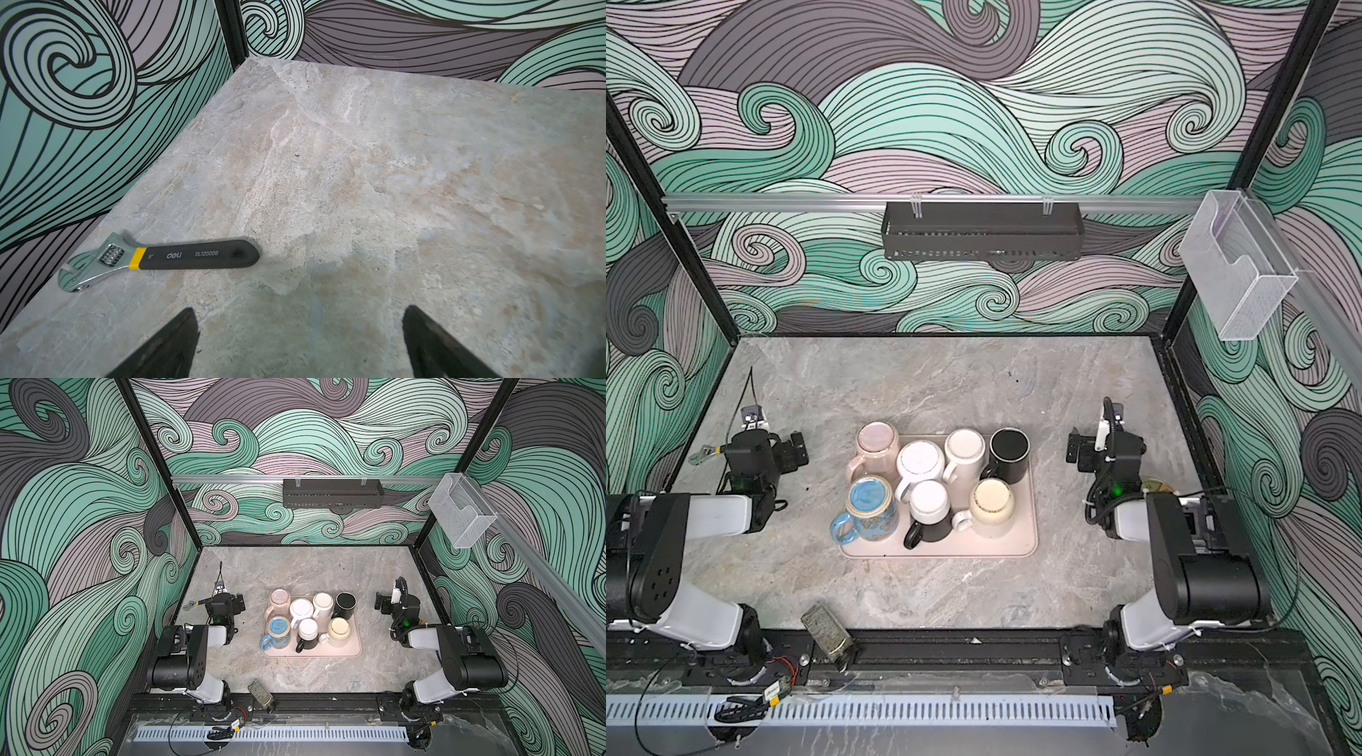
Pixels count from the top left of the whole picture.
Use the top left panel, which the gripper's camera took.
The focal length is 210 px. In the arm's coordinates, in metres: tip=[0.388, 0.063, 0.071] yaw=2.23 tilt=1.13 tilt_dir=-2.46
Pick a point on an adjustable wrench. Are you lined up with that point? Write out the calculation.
Adjustable wrench: pixel (157, 259)
Where the gripper would land if lowered straight down: (302, 337)
Gap right in the image ≈ -0.116 m
Gap up in the image ≈ 0.052 m
Image right, in the arm's axes = (cos(yaw), sin(yaw)) = (cos(2.23), sin(2.23)) = (-0.612, 0.790)
Image up, in the arm's axes = (-sin(yaw), cos(yaw)) = (-0.790, -0.612)
Move = gap right × image right + gap up × image up = -0.116 × (-0.612, 0.790) + 0.052 × (-0.790, -0.612) = (0.030, -0.123) m
Target = tip + move = (0.388, 0.063) + (0.030, -0.123) = (0.418, -0.060) m
Distance to move = √(0.030² + (-0.123)²) = 0.127 m
Lined up (within 0.02 m)? 0.127 ≥ 0.02, so no
